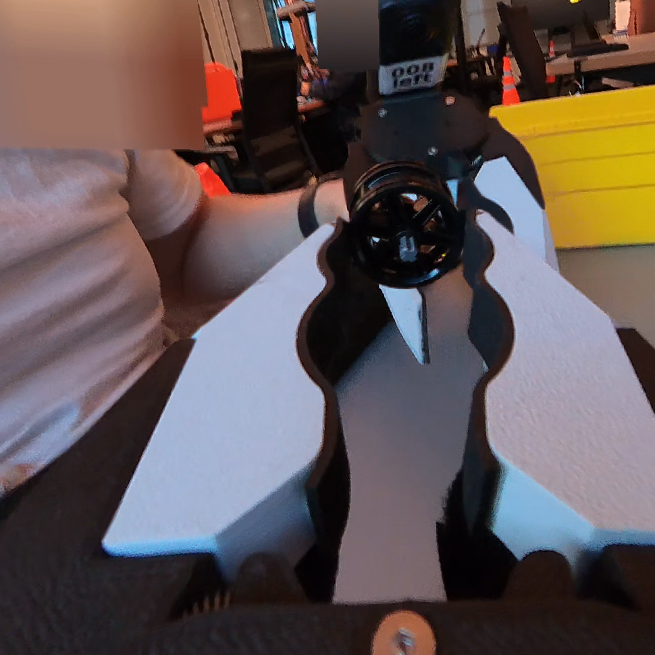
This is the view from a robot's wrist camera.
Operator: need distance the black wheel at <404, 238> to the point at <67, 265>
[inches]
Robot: about 10.0 in
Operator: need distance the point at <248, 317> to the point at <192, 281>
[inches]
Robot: about 16.3 in
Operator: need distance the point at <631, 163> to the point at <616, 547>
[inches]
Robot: about 15.5 in
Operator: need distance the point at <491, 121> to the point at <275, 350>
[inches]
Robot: about 10.1 in
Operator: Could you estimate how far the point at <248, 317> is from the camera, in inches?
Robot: about 4.0 in
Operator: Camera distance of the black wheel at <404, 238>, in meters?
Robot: about 0.138 m
